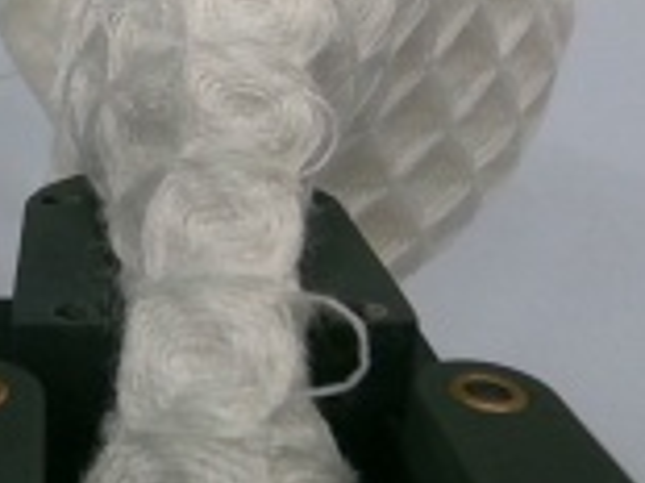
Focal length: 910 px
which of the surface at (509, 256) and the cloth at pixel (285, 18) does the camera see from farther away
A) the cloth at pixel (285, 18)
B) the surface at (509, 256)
B
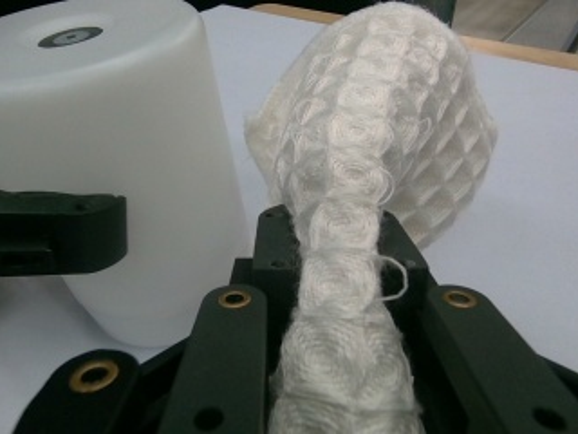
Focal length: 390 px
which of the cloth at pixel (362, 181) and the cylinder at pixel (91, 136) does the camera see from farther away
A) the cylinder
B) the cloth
A
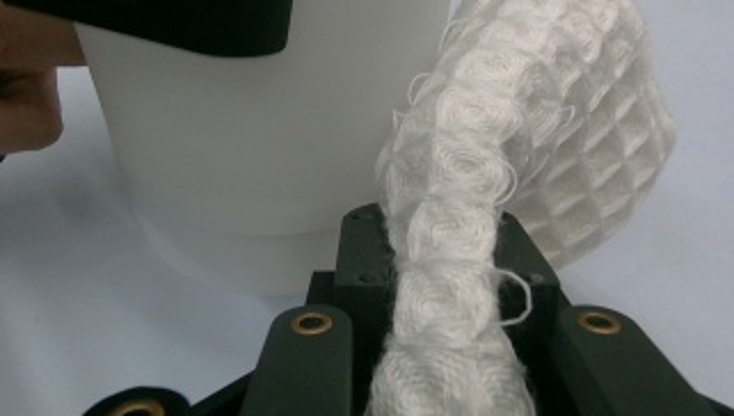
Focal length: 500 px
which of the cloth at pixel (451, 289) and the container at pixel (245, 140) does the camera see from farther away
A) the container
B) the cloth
A
